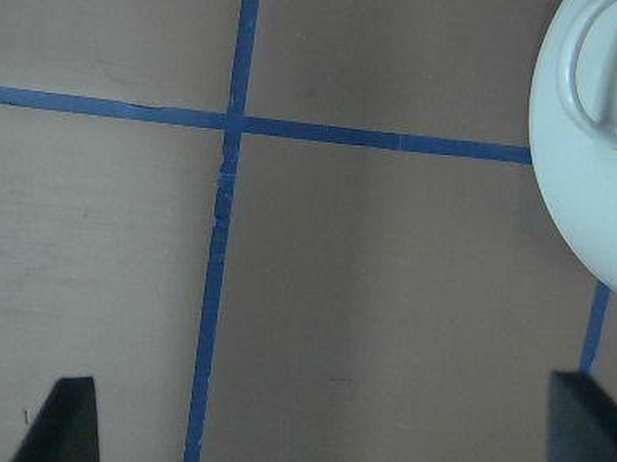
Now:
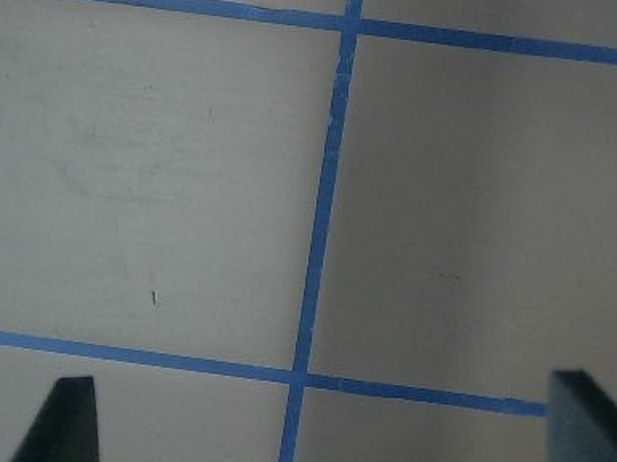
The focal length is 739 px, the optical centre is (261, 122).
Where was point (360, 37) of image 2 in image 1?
[245, 135]
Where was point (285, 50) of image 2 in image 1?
[165, 150]
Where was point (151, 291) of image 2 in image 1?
[22, 410]
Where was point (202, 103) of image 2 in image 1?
[75, 206]
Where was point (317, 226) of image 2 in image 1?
[202, 333]
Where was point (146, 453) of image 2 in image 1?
out of view
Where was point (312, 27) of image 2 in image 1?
[193, 126]
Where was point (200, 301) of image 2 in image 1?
hidden
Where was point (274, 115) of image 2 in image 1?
[154, 218]
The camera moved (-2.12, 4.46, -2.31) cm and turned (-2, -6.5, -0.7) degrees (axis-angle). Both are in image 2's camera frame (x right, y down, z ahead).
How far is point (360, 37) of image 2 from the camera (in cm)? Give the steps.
In image 1: (245, 135)
Lens distortion: small
Corrected for the turn = (245, 135) rotated by (2, 6.5, 0.7) degrees = (329, 109)
Shift in y = 109 − 37 = 72 px
Pixels from centre = 109 − 122 = -13 px
Depth = (focal length × move down − pixels from centre × move ahead) ÷ shift = (739 × 4.46 − (-13) × (-2.31)) ÷ 72 = (3295.94 − 30.03) ÷ 72 = 3265.91 ÷ 72 = 45.4 cm
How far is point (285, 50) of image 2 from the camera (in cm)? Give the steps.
In image 1: (165, 150)
Lens distortion: small
Corrected for the turn = (165, 150) rotated by (2, 6.5, 0.7) degrees = (249, 123)
Shift in y = 123 − 50 = 73 px
Pixels from centre = 123 − 122 = 1 px
Depth = (focal length × move down − pixels from centre × move ahead) ÷ shift = (739 × 4.46 − 1 × (-2.31)) ÷ 73 = (3295.94 − (-2.31)) ÷ 73 = 3298.25 ÷ 73 = 45.2 cm
